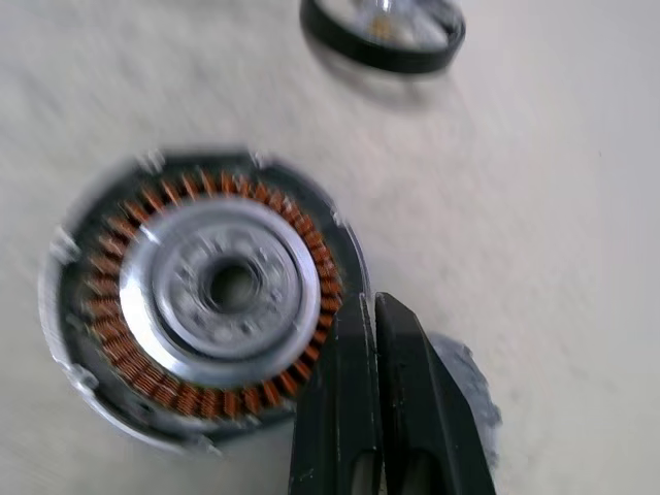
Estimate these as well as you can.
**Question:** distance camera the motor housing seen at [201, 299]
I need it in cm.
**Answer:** ~11.5 cm

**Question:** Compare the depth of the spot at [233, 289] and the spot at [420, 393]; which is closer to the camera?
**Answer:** The spot at [420, 393]

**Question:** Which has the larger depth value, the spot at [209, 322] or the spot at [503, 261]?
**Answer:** The spot at [503, 261]

